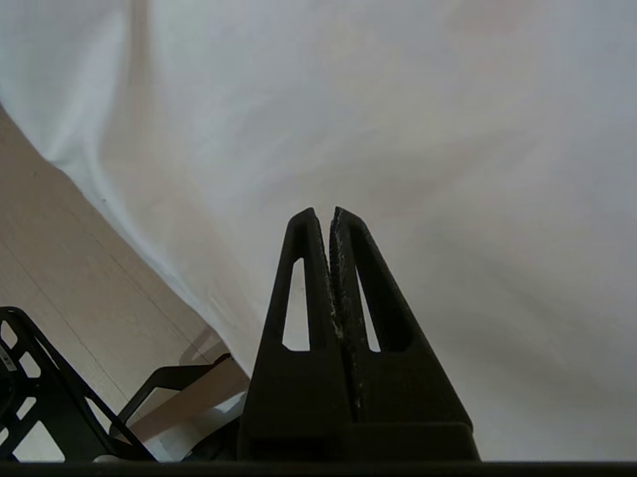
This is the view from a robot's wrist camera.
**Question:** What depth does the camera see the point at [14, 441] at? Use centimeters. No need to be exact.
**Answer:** Approx. 44 centimetres

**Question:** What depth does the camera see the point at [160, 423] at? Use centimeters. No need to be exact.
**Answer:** Approx. 61 centimetres

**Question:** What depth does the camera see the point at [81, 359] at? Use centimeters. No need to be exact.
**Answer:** Approx. 103 centimetres

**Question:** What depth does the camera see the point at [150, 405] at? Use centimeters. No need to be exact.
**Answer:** Approx. 65 centimetres

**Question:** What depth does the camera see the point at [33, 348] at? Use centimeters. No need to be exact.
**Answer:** Approx. 45 centimetres

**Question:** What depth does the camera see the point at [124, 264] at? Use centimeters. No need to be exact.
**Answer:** Approx. 100 centimetres

